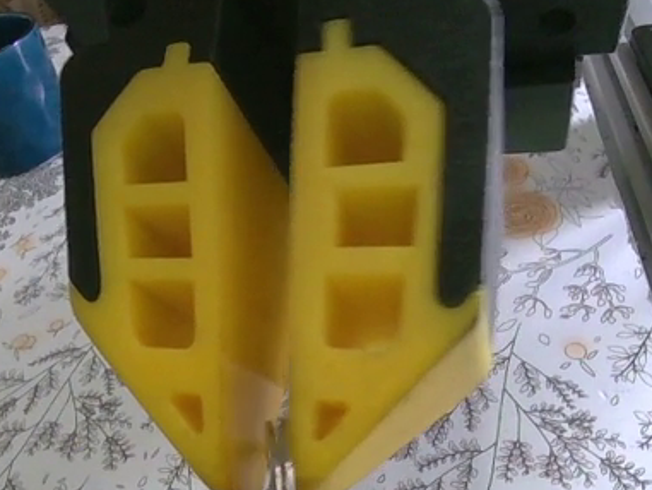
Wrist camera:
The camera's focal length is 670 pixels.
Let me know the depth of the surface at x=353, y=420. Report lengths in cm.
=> approximately 9cm
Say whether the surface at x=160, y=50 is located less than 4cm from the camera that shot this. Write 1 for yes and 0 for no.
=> 0
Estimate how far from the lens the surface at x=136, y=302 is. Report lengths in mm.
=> approximately 97mm
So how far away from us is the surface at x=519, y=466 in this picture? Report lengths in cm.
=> approximately 25cm
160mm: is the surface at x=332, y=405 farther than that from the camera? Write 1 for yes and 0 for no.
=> 0
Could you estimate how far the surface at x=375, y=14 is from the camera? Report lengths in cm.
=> approximately 9cm
